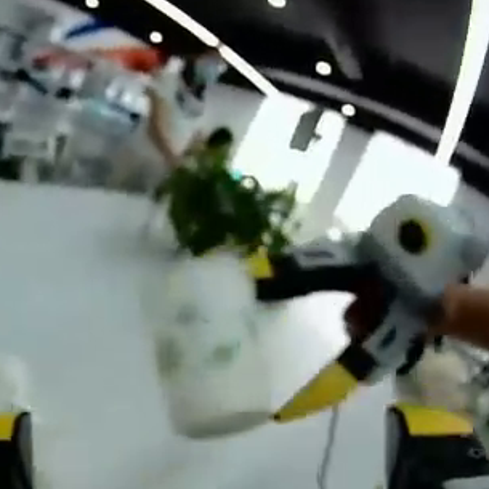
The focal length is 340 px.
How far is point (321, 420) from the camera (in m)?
0.497
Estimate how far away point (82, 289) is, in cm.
58.1
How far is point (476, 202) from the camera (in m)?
3.812
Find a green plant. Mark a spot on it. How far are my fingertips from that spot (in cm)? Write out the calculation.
Where the fingertips would meet: at (192, 398), depth ≈ 12.4 cm
Green plant: at (220, 209), depth ≈ 73.3 cm
Ahead = object depth − fingertip depth = 73.3 − 12.4 = 60.9 cm
Right of the fingertips ≈ 4.9 cm
Down from the fingertips ≈ -17.5 cm
Straight-line distance = √(ahead² + right² + down²) = √(60.9² + 4.9² + (-17.5)²) = 63.6 cm
